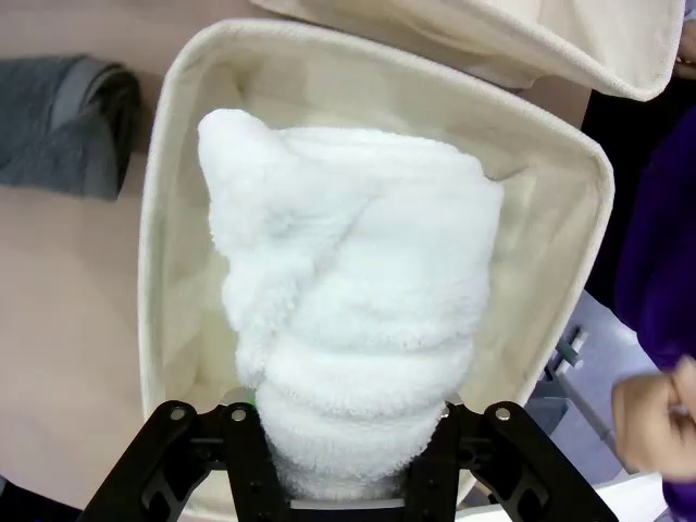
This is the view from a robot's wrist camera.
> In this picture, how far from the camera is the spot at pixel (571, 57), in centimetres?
13.9
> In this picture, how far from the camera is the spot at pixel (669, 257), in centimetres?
33.7
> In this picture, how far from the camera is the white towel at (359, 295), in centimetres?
9.2
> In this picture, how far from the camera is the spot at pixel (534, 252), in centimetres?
23.2
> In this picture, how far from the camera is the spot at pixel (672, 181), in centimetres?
33.7
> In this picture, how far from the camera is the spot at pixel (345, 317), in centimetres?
9.2
